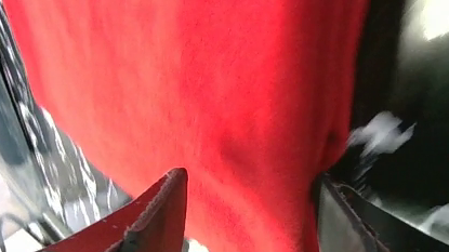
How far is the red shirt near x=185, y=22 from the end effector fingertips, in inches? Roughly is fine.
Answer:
2 inches.
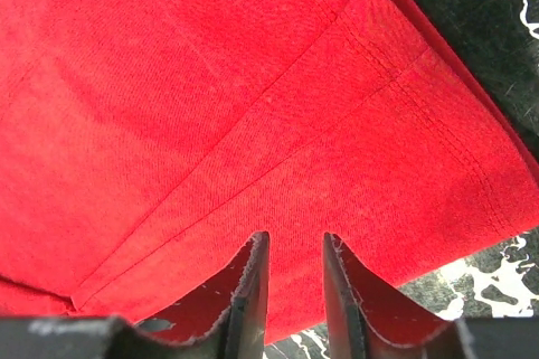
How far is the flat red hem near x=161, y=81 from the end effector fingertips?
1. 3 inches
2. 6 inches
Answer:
2
